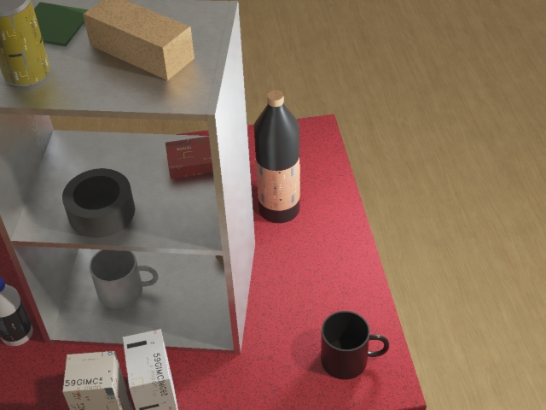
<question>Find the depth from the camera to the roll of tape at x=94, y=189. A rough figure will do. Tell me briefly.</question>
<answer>Approximately 1.4 metres.</answer>
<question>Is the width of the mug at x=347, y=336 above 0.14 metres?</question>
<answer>no</answer>
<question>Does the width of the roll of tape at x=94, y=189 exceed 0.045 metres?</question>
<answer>yes</answer>
